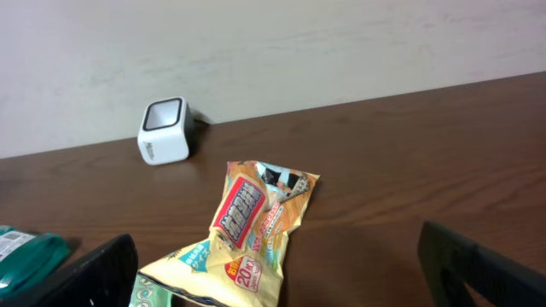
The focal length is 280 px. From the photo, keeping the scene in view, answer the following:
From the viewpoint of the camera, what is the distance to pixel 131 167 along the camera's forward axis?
1.722 ft

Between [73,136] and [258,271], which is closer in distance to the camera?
[258,271]

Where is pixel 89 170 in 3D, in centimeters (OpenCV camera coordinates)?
(-36.2, 3.7, 54.8)

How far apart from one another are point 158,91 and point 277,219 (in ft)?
1.414

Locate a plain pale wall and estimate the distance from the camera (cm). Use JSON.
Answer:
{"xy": [342, 34], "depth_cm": 52.4}

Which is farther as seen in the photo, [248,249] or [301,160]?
[301,160]

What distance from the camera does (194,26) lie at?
1.734 feet

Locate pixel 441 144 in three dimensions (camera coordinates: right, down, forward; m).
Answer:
(0.254, -0.012, 0.408)

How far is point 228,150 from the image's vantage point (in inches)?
20.12

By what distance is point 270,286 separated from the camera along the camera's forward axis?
0.245 m

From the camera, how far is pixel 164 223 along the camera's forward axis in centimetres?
37.0

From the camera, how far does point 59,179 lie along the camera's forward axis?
1.772 feet

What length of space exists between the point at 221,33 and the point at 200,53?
0.190 feet

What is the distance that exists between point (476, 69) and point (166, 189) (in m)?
0.629

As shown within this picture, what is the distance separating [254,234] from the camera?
0.966ft

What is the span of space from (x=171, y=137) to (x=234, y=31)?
0.235m

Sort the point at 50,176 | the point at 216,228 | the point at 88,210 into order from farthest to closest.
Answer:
the point at 50,176
the point at 88,210
the point at 216,228

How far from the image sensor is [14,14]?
1.752 ft
